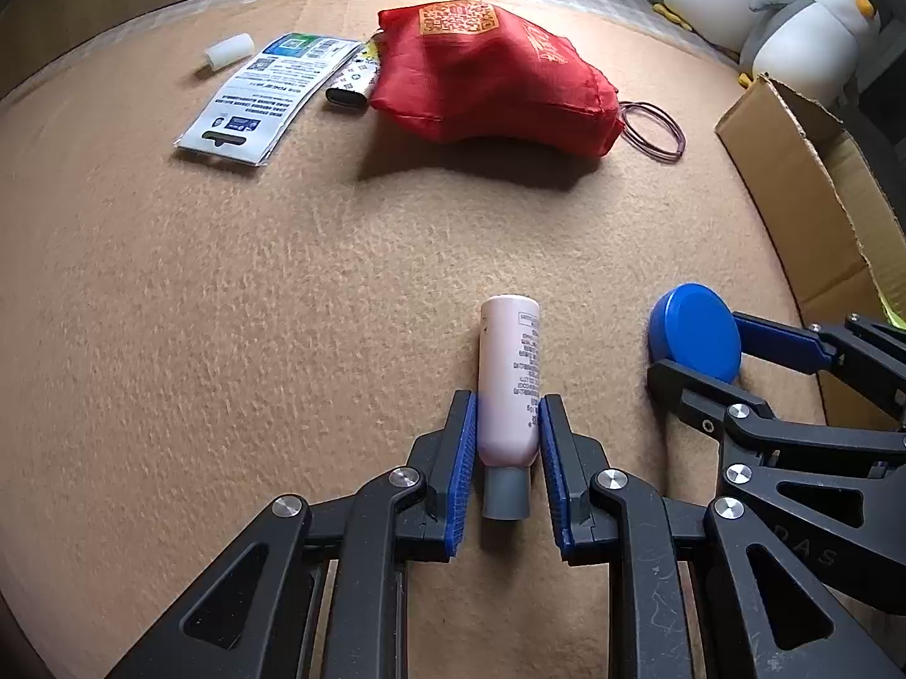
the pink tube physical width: 0.019 meters
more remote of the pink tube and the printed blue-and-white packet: the printed blue-and-white packet
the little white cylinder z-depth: 0.147 meters
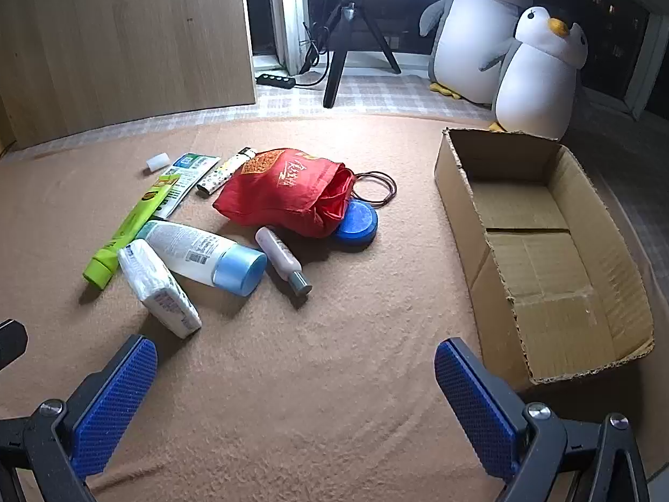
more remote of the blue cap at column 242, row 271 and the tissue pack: the blue cap
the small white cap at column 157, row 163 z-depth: 0.397 meters
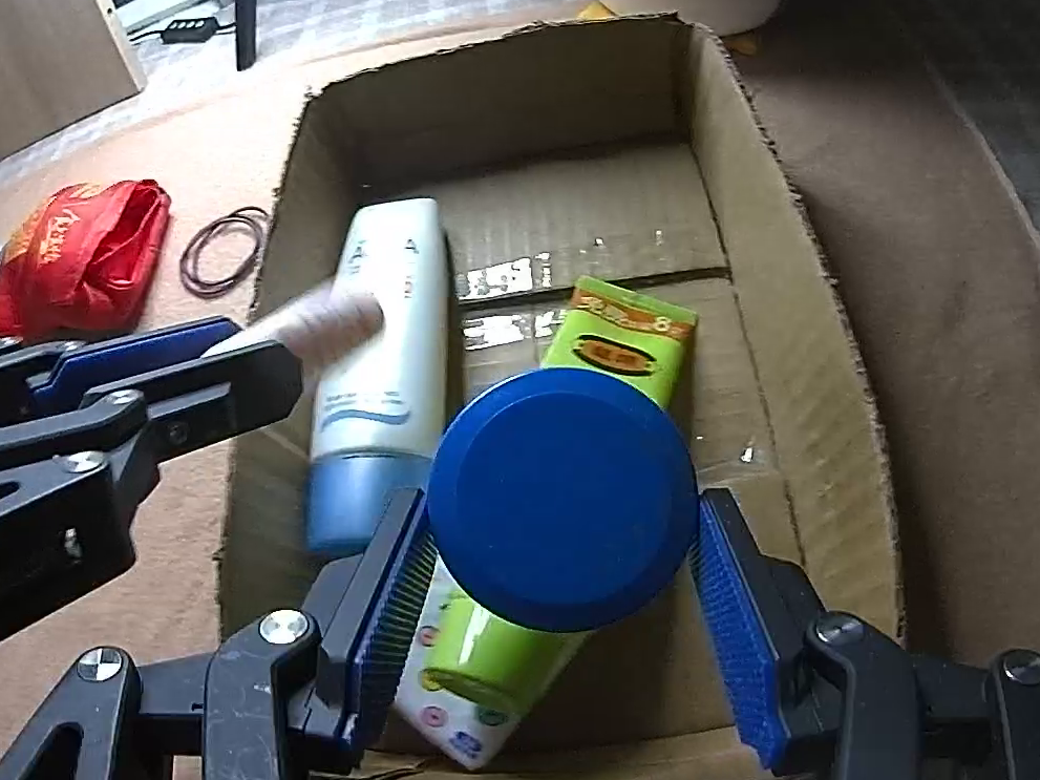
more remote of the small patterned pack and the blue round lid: the small patterned pack
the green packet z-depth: 0.213 meters
